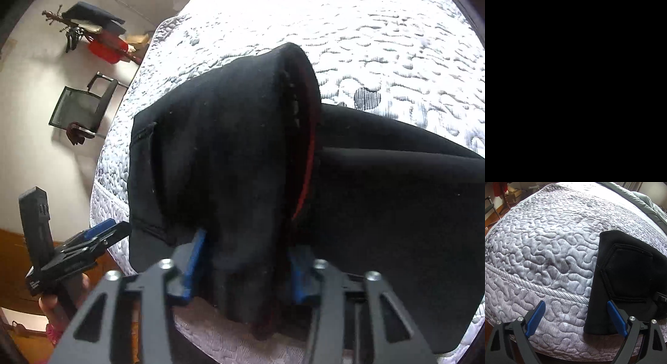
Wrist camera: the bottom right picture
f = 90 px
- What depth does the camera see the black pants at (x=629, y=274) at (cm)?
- Approximately 11.6 centimeters.
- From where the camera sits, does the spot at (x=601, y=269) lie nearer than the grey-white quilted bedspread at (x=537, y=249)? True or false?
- true
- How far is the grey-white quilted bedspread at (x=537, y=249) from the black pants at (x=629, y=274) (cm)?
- 18.1 centimeters
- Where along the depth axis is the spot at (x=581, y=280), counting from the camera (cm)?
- I'd say 16.3 centimeters.
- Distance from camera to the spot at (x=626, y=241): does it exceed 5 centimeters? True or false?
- true
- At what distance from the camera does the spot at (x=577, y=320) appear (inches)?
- 5.4 inches.
